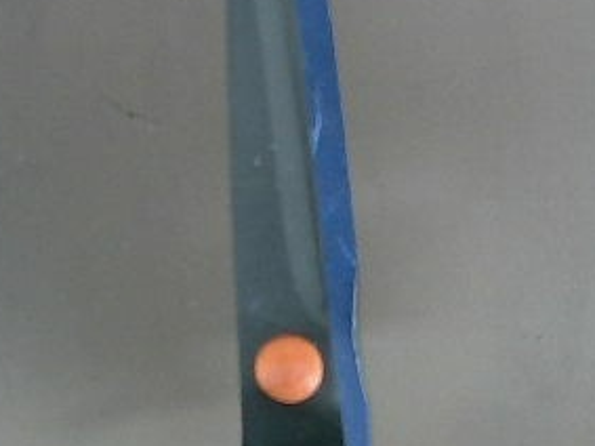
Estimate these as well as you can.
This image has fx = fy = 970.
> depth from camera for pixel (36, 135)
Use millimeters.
Looks like 264mm.
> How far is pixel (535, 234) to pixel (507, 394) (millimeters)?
Just about 46mm.
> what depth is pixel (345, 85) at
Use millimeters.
About 268mm from the camera.
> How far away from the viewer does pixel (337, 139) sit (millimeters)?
It's 263mm away.
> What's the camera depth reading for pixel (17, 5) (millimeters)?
The camera is 260mm from pixel (17, 5).
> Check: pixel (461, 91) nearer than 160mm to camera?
no
